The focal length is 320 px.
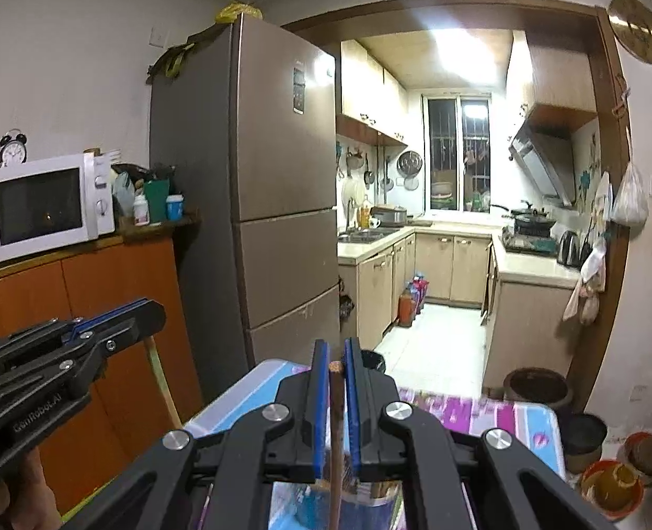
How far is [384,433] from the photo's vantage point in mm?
73

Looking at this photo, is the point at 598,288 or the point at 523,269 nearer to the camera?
the point at 598,288

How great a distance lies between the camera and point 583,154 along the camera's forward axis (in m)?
1.392

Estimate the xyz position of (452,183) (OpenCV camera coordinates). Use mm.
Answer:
(1405, -919, 3314)

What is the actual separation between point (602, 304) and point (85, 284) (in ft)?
6.375

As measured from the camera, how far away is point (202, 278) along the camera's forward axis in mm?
1093

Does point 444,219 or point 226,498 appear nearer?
point 226,498

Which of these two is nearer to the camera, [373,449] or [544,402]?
[373,449]

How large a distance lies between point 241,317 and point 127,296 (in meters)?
0.384

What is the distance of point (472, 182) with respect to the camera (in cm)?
321.8

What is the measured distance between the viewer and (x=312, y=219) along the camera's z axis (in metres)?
1.228

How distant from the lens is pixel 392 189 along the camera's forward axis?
11.467 feet

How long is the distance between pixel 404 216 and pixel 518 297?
1.790 m

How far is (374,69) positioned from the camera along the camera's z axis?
7.400ft

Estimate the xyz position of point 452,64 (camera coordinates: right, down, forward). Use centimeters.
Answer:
(109.5, -178.6, 228.3)

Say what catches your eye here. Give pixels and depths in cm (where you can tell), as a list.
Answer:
- cup (352,513): 31.0 cm
- microwave (43,204)
- orange cabinet (119,280): 82.6 cm
- flowered tablecloth (482,414): 58.8 cm
- tall fridge (252,220): 96.8 cm
- floor (445,344): 237.0 cm

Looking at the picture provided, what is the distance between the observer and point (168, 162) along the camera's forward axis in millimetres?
1112

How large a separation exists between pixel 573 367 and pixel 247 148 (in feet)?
6.083
